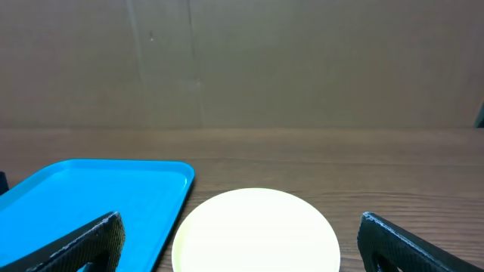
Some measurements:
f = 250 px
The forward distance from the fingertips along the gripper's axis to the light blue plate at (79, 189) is 26.5 centimetres.
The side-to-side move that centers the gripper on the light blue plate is 27.4 centimetres to the left.
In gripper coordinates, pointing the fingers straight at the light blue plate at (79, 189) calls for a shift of 27.4 centimetres to the left and 18.5 centimetres down.
